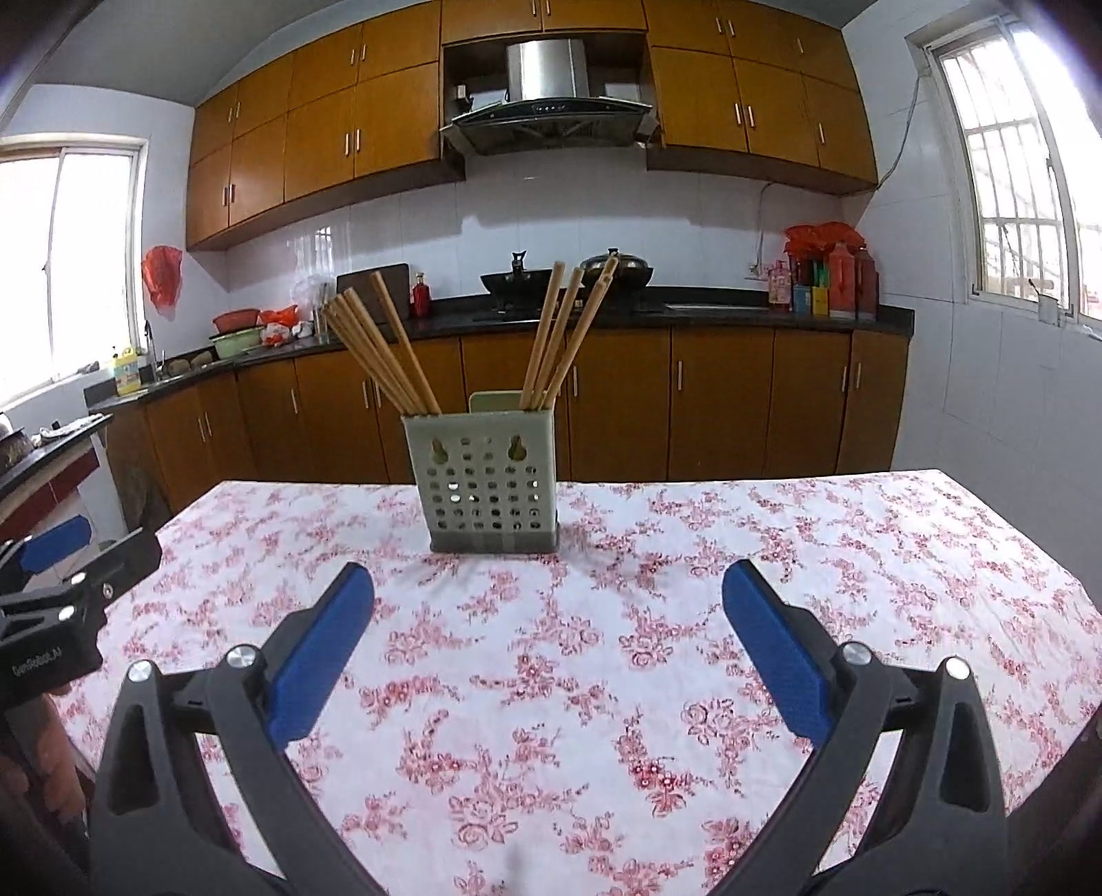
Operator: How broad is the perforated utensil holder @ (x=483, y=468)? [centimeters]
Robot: About 12.9 centimeters, judging by the image.
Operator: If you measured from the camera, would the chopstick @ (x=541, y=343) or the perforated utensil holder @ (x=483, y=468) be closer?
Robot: The chopstick, it seems.
